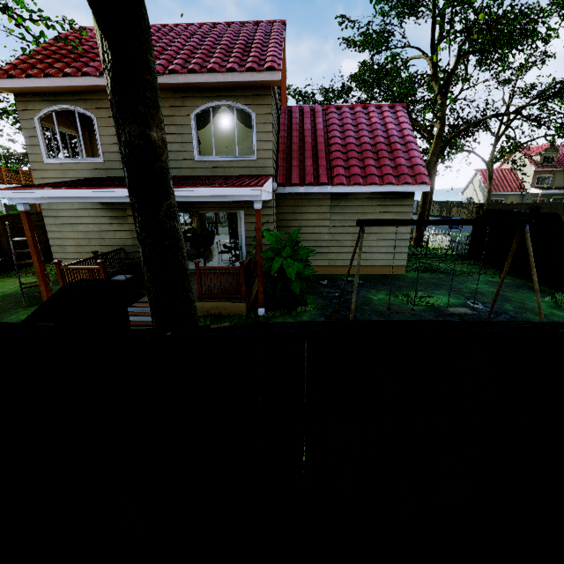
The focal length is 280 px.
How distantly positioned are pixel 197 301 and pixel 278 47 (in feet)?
27.1

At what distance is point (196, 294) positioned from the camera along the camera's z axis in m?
7.76

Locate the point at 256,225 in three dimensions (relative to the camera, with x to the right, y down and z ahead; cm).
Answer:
(-59, -134, 666)

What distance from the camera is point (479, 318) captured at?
22.7 feet

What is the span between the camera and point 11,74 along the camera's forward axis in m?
8.09

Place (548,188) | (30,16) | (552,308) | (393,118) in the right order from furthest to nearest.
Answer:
(548,188)
(393,118)
(30,16)
(552,308)

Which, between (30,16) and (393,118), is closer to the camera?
(30,16)

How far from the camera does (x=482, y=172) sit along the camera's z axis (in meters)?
41.4

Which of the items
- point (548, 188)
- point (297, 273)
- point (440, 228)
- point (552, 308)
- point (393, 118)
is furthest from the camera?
point (548, 188)

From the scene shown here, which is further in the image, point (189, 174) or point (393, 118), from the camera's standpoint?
point (393, 118)

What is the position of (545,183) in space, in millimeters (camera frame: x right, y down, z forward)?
(35975, -13393, 38438)

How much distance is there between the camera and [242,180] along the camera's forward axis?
766 centimetres

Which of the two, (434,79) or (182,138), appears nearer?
(182,138)

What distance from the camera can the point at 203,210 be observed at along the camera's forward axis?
9.51 metres

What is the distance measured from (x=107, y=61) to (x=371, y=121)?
11442 millimetres

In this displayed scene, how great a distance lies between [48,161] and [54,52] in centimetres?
371

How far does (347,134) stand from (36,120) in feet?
34.4

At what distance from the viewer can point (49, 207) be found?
968cm

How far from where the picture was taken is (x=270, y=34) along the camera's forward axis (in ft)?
31.9

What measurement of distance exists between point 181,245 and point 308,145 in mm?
9426

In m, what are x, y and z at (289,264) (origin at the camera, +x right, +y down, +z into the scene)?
(0.17, -0.39, 6.33)

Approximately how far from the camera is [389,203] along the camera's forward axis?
10234mm

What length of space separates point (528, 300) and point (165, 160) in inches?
381
